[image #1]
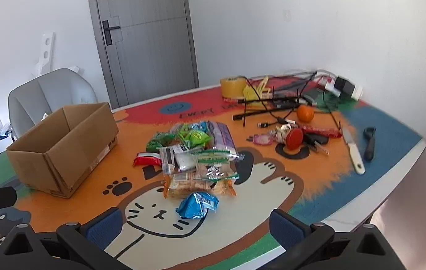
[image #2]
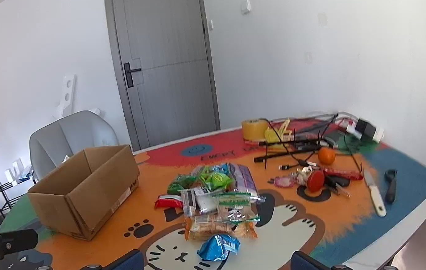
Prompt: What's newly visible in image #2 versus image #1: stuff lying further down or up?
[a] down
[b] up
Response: b

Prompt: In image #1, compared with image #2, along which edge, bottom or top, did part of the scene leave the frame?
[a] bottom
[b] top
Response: b

